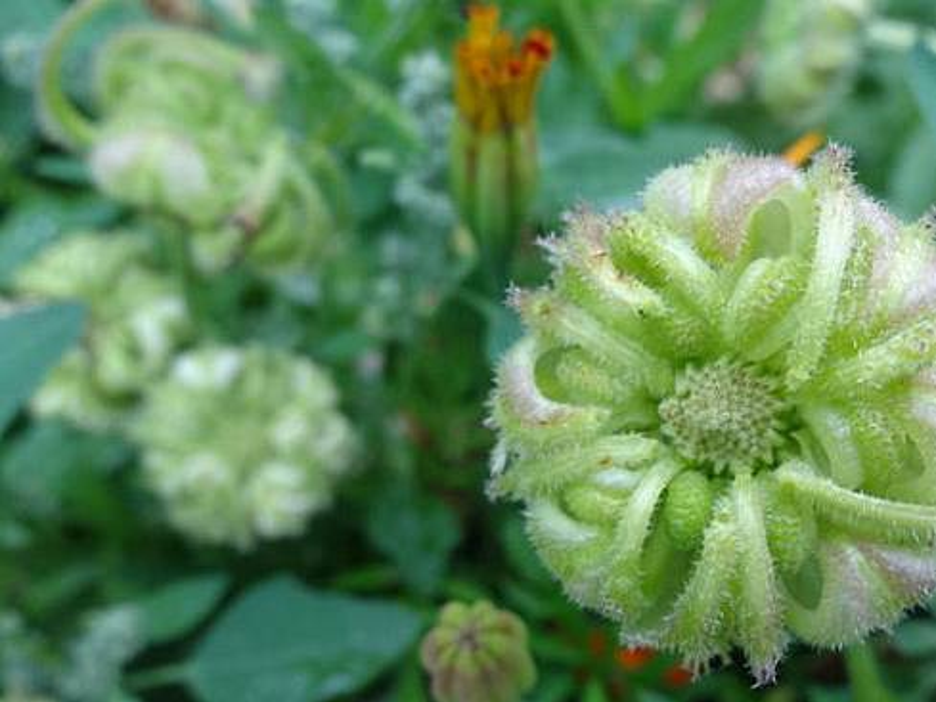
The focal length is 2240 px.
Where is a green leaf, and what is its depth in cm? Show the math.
Location: (293, 655)
Endpoints: (192, 689), (416, 614)
Span in the image = √((416 − 192)² + (689 − 614)²) = 236 px
True span ≈ 3.3 cm
Depth = focal length × true span ÷ span in the image = 2240 × 3.3 ÷ 236 = 31.3 cm
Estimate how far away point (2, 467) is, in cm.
33.5
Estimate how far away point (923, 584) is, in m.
0.235
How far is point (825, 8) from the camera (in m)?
0.343
